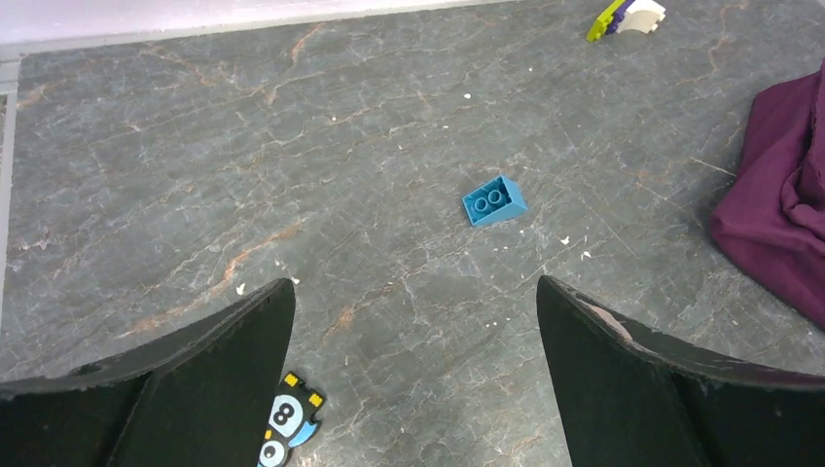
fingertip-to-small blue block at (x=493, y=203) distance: 27.9 centimeters
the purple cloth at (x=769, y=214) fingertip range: 38.8 centimeters
